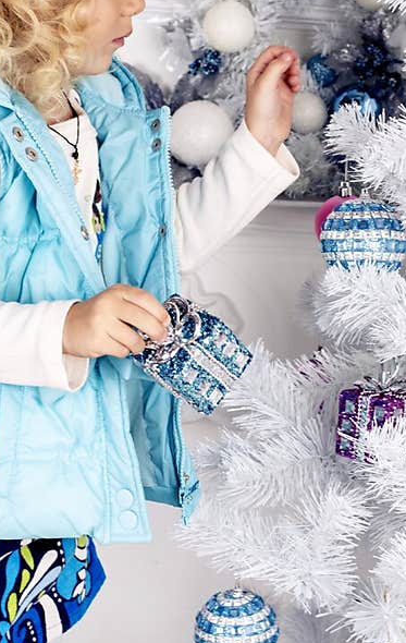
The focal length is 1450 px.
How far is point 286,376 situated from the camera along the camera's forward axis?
5.01 ft

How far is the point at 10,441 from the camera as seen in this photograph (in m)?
1.30

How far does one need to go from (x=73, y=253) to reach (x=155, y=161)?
0.56ft

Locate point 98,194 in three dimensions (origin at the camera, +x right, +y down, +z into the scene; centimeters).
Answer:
(-10, -12, 144)

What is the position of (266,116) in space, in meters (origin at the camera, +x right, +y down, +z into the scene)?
(0.06, -0.20, 1.44)

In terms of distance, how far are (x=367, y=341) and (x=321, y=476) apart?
0.16 metres

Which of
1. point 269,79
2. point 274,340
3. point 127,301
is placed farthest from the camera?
point 274,340

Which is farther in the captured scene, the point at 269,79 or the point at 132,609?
the point at 132,609

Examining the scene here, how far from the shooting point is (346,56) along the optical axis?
175cm

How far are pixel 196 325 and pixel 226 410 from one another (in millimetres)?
503

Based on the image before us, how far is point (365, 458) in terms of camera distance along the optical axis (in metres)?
1.42

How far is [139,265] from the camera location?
1439mm

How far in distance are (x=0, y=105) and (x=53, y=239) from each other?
0.43 ft

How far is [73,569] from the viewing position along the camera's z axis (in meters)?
1.45

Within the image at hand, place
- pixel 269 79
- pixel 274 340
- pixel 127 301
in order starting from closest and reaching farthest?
pixel 127 301
pixel 269 79
pixel 274 340

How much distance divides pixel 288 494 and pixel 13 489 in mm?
338

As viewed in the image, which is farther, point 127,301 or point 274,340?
point 274,340

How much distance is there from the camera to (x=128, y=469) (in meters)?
1.33

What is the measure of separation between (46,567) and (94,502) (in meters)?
0.14

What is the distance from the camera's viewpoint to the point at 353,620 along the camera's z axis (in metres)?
1.46

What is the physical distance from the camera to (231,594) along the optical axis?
153 cm

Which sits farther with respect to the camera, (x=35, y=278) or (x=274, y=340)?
(x=274, y=340)

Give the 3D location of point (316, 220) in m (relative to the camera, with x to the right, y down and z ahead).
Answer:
(0.13, -0.11, 1.62)
